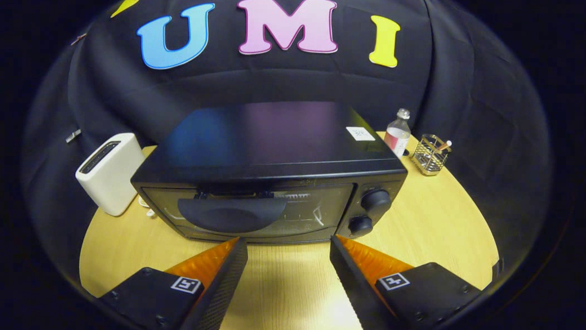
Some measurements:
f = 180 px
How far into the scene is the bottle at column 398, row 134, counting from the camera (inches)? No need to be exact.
Around 15 inches.
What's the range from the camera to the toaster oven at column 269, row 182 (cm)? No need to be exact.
Around 15 centimeters.
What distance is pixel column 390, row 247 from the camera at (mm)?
Around 255 millimeters.
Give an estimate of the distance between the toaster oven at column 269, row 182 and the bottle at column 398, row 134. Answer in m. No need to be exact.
Around 0.36 meters.
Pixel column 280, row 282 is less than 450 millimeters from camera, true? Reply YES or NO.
YES.
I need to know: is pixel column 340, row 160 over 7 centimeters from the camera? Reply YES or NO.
YES.
